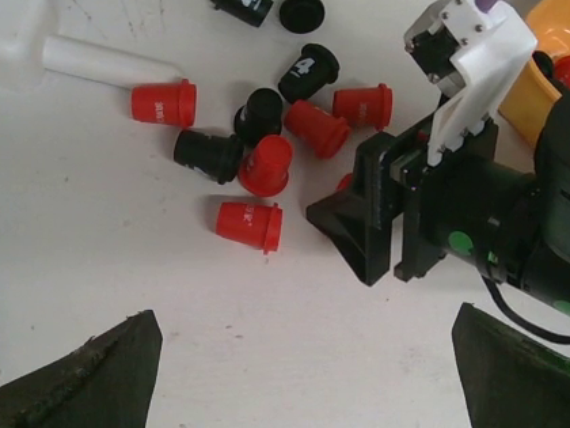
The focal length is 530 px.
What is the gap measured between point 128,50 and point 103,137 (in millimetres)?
76

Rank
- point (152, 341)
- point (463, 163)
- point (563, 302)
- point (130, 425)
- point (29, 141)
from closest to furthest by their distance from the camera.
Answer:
point (130, 425)
point (152, 341)
point (563, 302)
point (463, 163)
point (29, 141)

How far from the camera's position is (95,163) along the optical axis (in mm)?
375

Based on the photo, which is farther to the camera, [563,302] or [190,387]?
[190,387]

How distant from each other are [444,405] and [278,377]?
0.408ft

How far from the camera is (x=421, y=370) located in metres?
0.39

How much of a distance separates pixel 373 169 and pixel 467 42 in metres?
0.07

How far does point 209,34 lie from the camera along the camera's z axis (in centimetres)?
43.2

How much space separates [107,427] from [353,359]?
0.29m

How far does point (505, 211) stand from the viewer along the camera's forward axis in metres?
0.27

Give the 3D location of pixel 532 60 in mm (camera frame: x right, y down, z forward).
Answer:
(190, -118, 417)

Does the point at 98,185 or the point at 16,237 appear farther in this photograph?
the point at 98,185

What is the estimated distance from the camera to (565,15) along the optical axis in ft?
1.69

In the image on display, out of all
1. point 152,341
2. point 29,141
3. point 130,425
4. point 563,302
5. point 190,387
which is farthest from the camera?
point 29,141

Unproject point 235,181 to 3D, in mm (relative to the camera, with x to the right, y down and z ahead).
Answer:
(-37, -24, 396)

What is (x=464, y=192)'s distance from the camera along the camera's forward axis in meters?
0.28

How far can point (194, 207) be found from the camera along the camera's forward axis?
15.07 inches

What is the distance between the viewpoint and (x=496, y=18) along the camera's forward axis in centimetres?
25.0

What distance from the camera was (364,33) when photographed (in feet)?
1.54

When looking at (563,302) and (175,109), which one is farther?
(175,109)

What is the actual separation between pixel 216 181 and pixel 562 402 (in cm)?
30.8

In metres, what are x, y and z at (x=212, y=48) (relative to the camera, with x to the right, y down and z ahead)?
(-0.058, -0.132, 0.428)

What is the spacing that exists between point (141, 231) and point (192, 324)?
0.07 m
